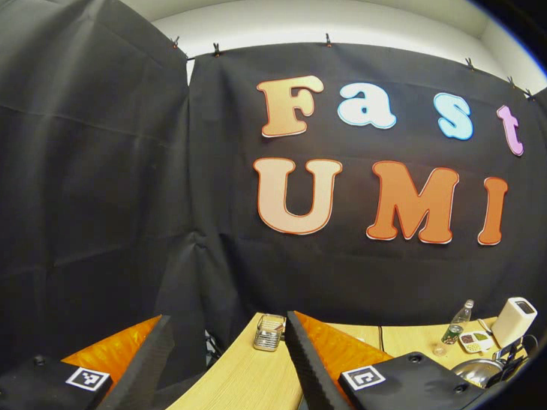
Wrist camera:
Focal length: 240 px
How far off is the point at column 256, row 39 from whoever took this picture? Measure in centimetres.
It's 96.4cm away.
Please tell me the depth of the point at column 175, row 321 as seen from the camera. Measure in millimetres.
Close to 752mm.
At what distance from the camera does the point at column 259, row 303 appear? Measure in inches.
I'd estimate 35.7in.
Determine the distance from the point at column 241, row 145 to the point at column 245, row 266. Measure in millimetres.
Best guess: 556mm.
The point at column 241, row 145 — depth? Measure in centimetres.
94.0cm from the camera.
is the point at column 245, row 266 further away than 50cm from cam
Yes
